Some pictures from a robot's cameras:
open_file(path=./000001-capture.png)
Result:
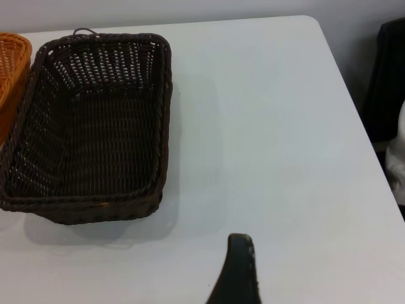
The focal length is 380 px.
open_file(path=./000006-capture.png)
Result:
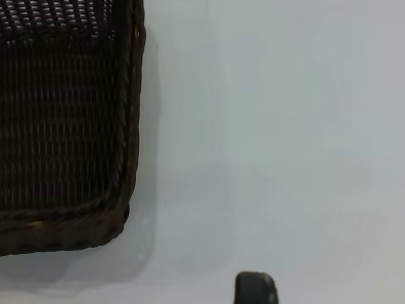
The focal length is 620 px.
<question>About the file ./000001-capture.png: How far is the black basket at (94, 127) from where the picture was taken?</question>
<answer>60.3 centimetres</answer>
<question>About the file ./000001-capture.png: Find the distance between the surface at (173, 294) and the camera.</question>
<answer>46.1 centimetres</answer>
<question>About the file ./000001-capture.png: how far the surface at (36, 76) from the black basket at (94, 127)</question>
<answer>10.9 centimetres</answer>
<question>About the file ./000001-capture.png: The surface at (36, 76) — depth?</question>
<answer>56.5 centimetres</answer>
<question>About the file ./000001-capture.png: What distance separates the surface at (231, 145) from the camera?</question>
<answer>58.0 centimetres</answer>
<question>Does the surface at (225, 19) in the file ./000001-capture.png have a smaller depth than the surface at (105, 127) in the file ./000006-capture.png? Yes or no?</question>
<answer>no</answer>
